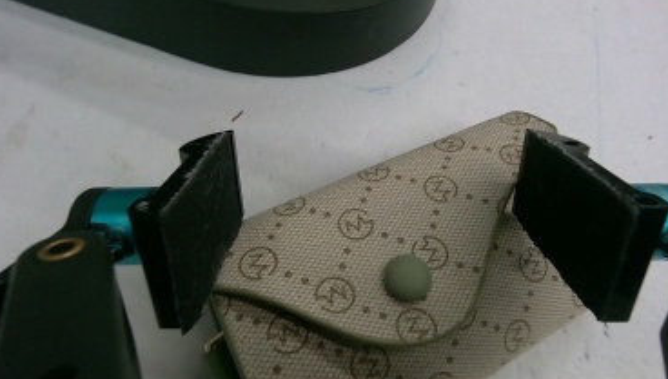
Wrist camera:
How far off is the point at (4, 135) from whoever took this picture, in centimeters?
about 12.1 centimeters
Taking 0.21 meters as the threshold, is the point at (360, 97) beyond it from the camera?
no
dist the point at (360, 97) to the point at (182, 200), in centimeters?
about 9.2 centimeters
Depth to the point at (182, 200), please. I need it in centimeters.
about 6.6 centimeters
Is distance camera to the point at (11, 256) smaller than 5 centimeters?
no
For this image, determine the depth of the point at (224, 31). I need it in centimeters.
about 12.4 centimeters
